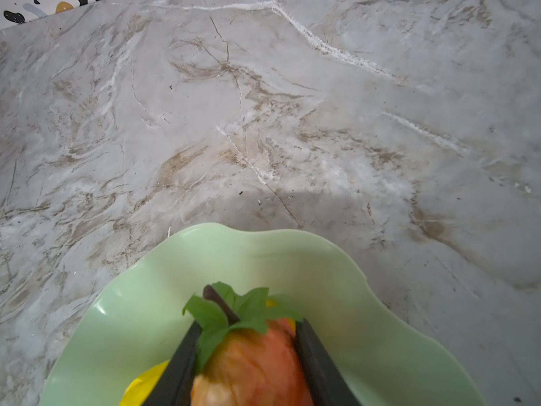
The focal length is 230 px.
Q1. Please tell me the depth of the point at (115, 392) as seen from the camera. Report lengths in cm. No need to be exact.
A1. 14

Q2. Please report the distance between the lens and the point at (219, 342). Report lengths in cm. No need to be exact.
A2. 7

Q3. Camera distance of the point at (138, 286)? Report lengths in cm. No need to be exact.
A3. 14

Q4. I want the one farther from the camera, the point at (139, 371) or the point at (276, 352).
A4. point at (139, 371)

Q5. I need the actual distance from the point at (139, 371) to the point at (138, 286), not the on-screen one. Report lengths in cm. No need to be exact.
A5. 6

